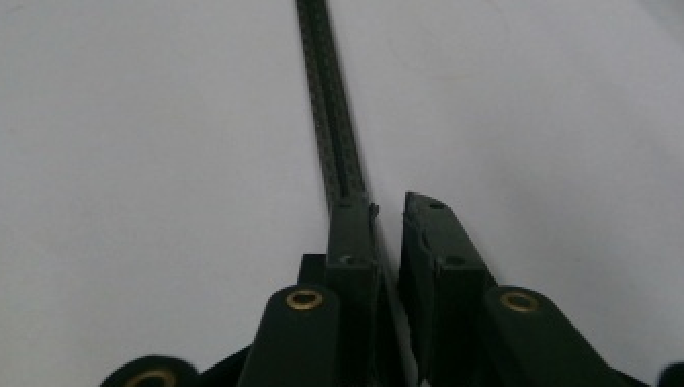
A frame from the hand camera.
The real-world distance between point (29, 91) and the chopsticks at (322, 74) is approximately 4 inches.
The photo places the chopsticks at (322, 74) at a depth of 6 inches.
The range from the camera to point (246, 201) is 5 inches.
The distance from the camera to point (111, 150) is 6 inches.
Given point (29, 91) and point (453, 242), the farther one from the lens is point (29, 91).
